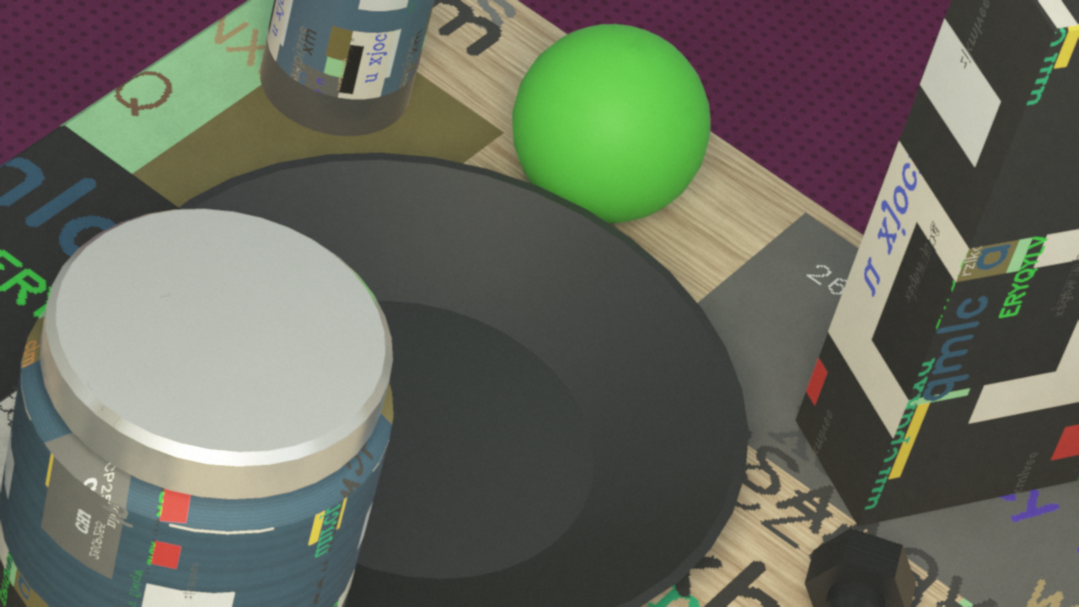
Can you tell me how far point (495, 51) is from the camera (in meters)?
1.191

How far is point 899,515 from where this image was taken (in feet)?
3.575

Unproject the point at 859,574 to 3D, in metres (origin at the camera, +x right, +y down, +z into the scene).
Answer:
(0.084, 0.071, 1.044)

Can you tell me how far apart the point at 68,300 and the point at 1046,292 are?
0.943ft

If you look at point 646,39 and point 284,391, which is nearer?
point 284,391

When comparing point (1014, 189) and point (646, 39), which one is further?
point (646, 39)

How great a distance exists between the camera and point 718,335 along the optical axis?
1092 millimetres

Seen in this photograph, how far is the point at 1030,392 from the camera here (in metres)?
1.071

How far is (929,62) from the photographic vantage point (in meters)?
1.012

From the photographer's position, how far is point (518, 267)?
111.1 centimetres

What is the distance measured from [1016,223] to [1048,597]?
125 mm

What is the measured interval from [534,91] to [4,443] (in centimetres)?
18.6

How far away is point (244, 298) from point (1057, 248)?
0.244m

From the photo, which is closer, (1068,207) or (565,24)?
(1068,207)

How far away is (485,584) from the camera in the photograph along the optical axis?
1.036 m

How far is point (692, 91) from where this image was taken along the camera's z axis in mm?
1121

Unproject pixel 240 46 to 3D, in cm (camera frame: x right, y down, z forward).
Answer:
(-8.8, -7.5, 116.9)
